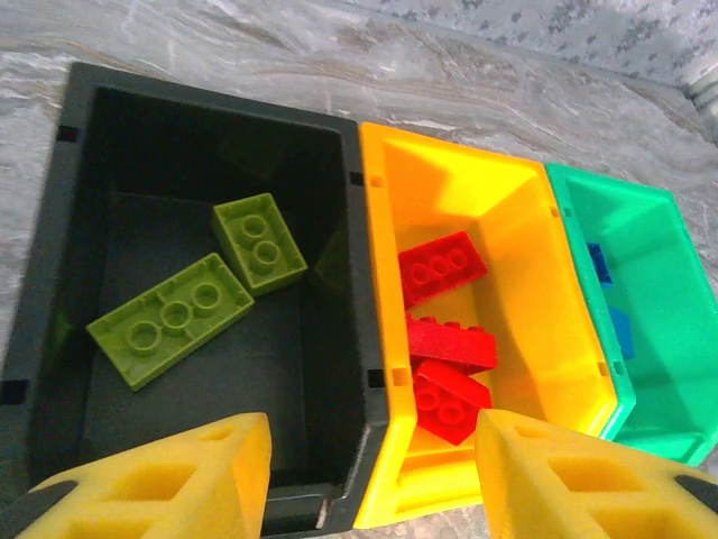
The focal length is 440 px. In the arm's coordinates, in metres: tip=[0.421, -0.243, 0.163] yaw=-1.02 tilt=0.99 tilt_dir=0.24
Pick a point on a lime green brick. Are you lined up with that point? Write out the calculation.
Lime green brick: at (148, 334)
Where the gripper would land, going straight down: (248, 466)
Offset right in the picture ≈ -0.053 m
Offset up in the picture ≈ 0.053 m
Picture right, in the arm's axes = (cos(yaw), sin(yaw)) = (cos(-1.02), sin(-1.02)) = (0.523, -0.852)
Picture up, in the arm's axes = (-sin(yaw), cos(yaw)) = (0.852, 0.523)
Move = offset right * picture right + offset up * picture up = -0.053 * (0.523, -0.852) + 0.053 * (0.852, 0.523) = (0.017, 0.073) m
New position = tip + move = (0.421, -0.243) + (0.017, 0.073) = (0.438, -0.170) m
Length of the move = sqrt(0.017^2 + 0.073^2) = 0.075 m
Lined up (within 0.02 m)? 0.075 >= 0.02, so no
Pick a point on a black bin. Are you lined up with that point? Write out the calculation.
Black bin: at (150, 151)
Where the gripper would land, going straight down: (248, 466)
Offset right in the picture ≈ -0.069 m
Offset up in the picture ≈ 0.129 m
Picture right, in the arm's axes = (cos(yaw), sin(yaw)) = (cos(-1.02), sin(-1.02)) = (0.523, -0.852)
Picture up, in the arm's axes = (-sin(yaw), cos(yaw)) = (0.852, 0.523)
Move = offset right * picture right + offset up * picture up = -0.069 * (0.523, -0.852) + 0.129 * (0.852, 0.523) = (0.074, 0.126) m
New position = tip + move = (0.421, -0.243) + (0.074, 0.126) = (0.495, -0.117) m
Length of the move = sqrt(0.074^2 + 0.126^2) = 0.146 m
Lined up (within 0.02 m)? 0.146 >= 0.02, so no
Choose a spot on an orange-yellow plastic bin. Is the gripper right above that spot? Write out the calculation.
Orange-yellow plastic bin: at (432, 188)
Where the gripper would land, going straight down: (248, 466)
Offset right in the picture ≈ 0.078 m
Offset up in the picture ≈ 0.147 m
Picture right, in the arm's axes = (cos(yaw), sin(yaw)) = (cos(-1.02), sin(-1.02)) = (0.523, -0.852)
Picture up, in the arm's axes = (-sin(yaw), cos(yaw)) = (0.852, 0.523)
Move = offset right * picture right + offset up * picture up = 0.078 * (0.523, -0.852) + 0.147 * (0.852, 0.523) = (0.166, 0.010) m
New position = tip + move = (0.421, -0.243) + (0.166, 0.010) = (0.587, -0.233) m
Length of the move = sqrt(0.166^2 + 0.010^2) = 0.166 m
Lined up (within 0.02 m)? 0.166 >= 0.02, so no
